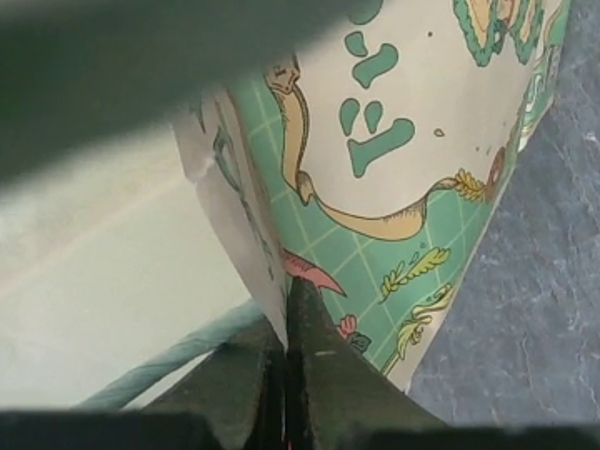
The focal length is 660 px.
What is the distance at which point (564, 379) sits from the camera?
0.383m

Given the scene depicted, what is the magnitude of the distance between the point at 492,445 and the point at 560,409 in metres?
0.404

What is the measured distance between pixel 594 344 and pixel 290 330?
0.305 m

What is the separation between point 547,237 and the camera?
0.347m

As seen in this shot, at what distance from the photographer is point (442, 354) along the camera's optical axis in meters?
0.429

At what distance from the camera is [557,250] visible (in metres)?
0.347

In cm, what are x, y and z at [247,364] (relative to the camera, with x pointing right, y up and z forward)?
(-0.7, -2.0, 9.3)

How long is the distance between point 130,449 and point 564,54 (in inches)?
12.15

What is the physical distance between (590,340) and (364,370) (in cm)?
31.3

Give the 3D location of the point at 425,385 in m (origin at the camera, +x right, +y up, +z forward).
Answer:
(0.086, -0.110, 0.452)

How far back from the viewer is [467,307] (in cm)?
39.9

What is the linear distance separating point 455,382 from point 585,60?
0.749ft

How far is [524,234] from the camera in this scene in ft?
1.161

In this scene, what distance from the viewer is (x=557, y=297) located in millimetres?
361

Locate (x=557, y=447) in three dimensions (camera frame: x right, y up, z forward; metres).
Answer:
(0.013, -0.011, 0.033)

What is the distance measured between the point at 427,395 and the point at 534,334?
104 millimetres

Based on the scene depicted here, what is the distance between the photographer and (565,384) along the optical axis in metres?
0.385

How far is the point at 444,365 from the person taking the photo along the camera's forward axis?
1.420 feet
